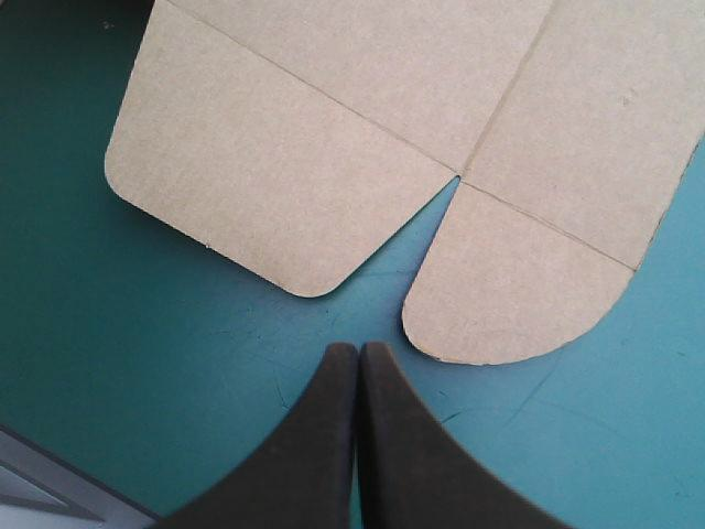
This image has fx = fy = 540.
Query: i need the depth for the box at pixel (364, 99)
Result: 270 mm.
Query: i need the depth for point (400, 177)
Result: 267 mm.
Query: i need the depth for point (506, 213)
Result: 269 mm.
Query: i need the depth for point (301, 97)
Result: 270 mm.
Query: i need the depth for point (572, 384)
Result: 265 mm.
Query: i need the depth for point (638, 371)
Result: 267 mm.
